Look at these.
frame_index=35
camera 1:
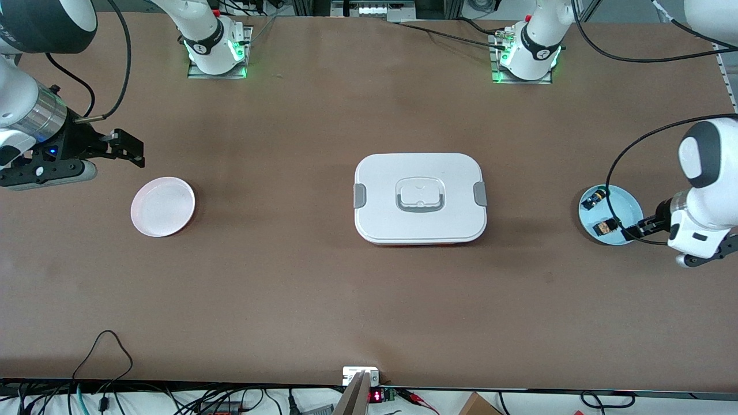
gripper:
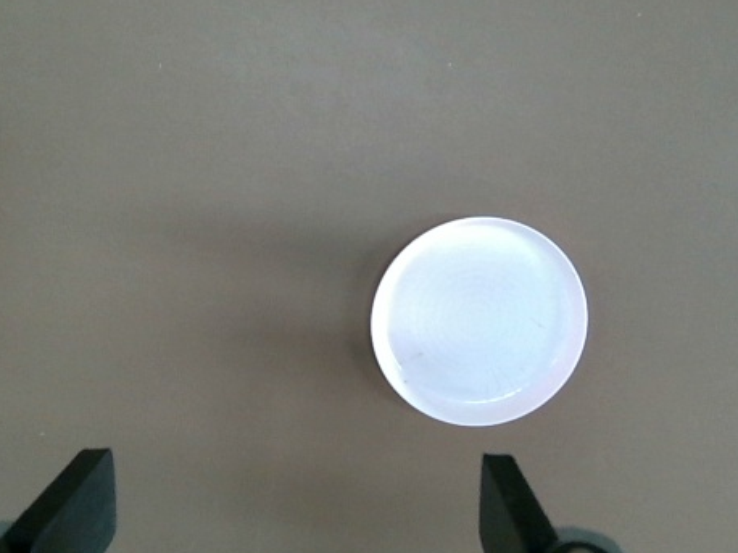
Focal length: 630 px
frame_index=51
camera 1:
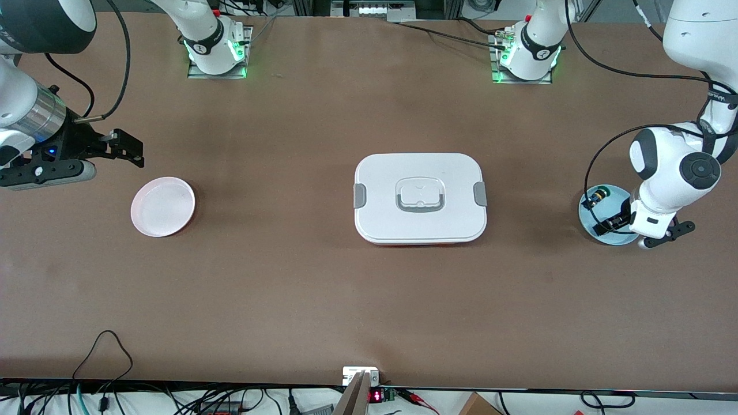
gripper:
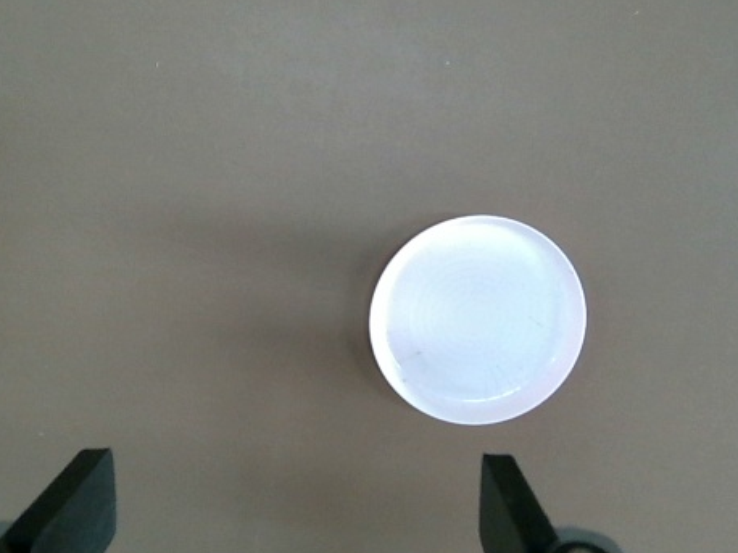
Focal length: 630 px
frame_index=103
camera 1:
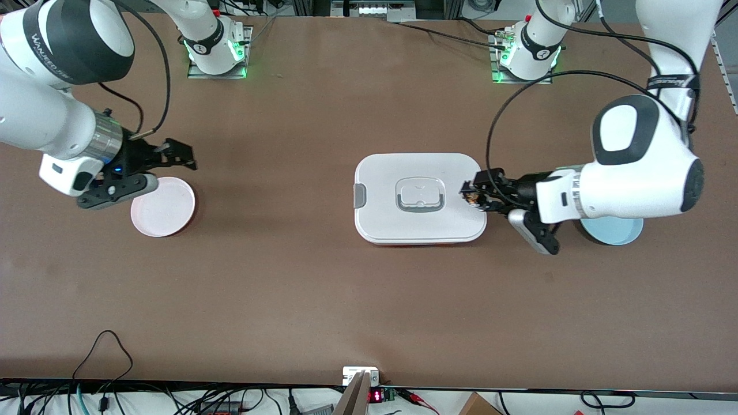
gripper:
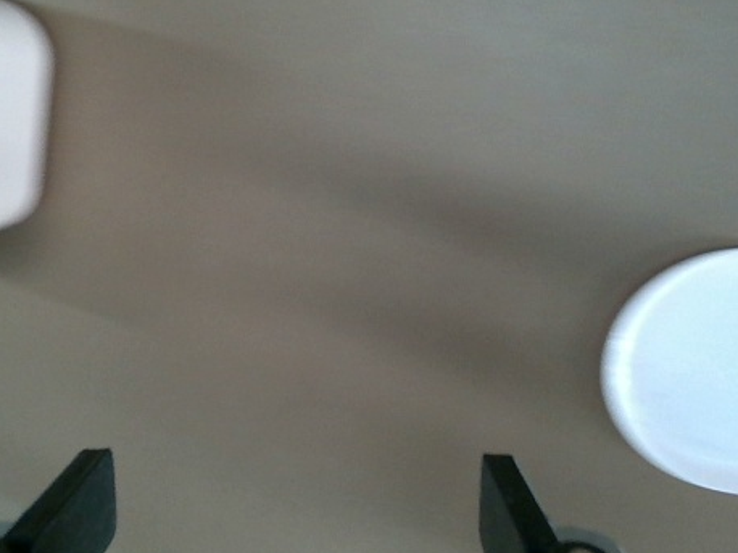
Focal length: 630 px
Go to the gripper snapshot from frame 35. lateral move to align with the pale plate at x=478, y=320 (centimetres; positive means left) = -13.0
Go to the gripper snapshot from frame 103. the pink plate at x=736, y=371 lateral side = right
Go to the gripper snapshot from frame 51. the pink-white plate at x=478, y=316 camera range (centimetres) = 54.4
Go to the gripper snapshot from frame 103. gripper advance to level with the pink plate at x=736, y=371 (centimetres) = 27.5
